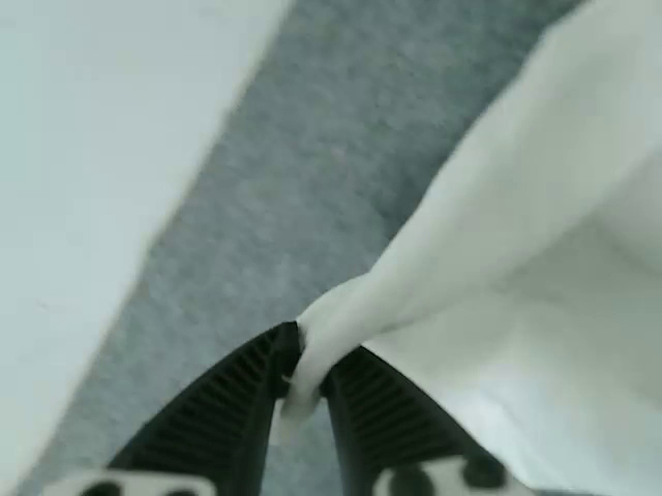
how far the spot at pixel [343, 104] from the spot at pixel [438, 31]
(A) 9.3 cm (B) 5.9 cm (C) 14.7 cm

B

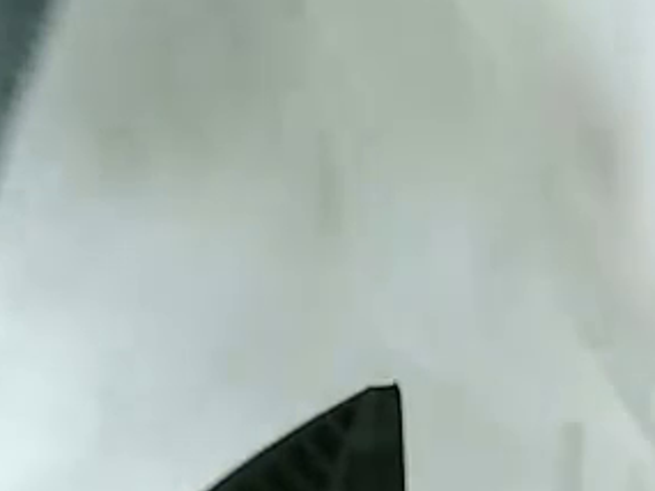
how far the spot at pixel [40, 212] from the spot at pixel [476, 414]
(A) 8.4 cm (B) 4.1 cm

A

